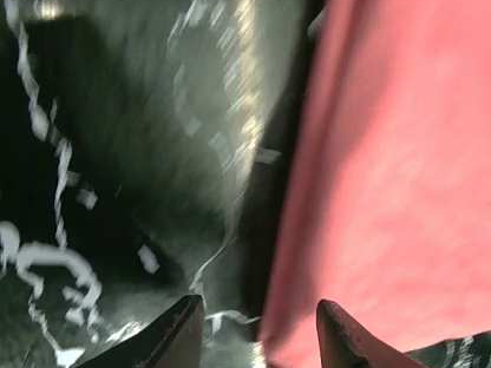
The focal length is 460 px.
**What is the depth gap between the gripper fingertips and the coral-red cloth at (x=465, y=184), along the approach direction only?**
0.055 m

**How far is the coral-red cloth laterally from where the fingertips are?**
right by 0.080 m

